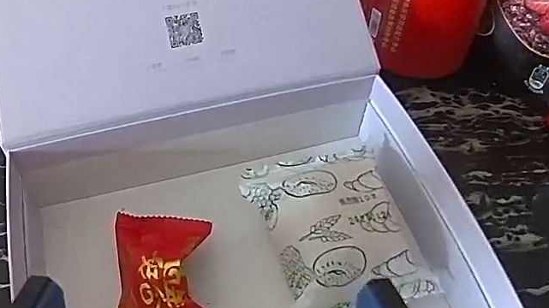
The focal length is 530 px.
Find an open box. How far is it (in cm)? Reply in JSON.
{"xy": [473, 270], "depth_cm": 24.1}
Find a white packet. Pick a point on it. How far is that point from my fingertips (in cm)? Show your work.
Where the fingertips would meet: pixel (211, 279), depth ≈ 13.1 cm
White packet: pixel (336, 249), depth ≈ 24.2 cm
Ahead = object depth − fingertip depth = 24.2 − 13.1 = 11.1 cm
Right of the fingertips ≈ 5.9 cm
Down from the fingertips ≈ 1.6 cm
Distance = √(ahead² + right² + down²) = √(11.1² + 5.9² + 1.6²) = 12.7 cm
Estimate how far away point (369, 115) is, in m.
0.324
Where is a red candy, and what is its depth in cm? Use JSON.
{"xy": [160, 283], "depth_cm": 24.9}
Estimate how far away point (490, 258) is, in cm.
22.6
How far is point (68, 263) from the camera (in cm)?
28.9
